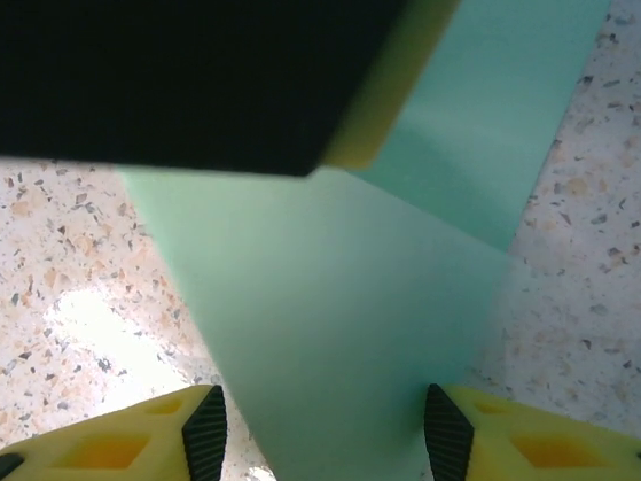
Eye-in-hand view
I'm trying to tell which is farther from the camera, point (448, 462) or point (339, 218).
As for point (448, 462) and point (339, 218), the farther away is point (339, 218).
Please report the distance between the lens and point (515, 28). A rough figure will do.
The estimated depth of point (515, 28) from the camera is 10cm.
distance from camera to point (578, 20)? A rough figure will do.
Judging by eye, point (578, 20) is 10cm from the camera.
What depth would a depth sensor at the camera report for point (239, 276)? A rough figure will do.
The distance between the lens and point (239, 276) is 11cm.
What's the camera depth reading for point (455, 126)? A rough figure will do.
Relative to the camera, point (455, 126) sits at a depth of 11cm.
How far is point (515, 28) from point (455, 126)? A rough figure will do.
The Euclidean distance from point (515, 28) to point (455, 126) measures 3cm.
what depth is point (490, 201) at
A rough figure will do.
In this image, the depth of point (490, 201) is roughly 11cm.
